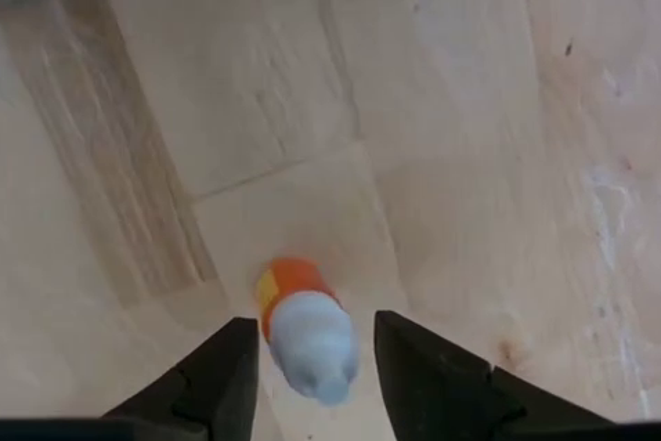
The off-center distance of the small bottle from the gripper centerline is 0.4 cm left.
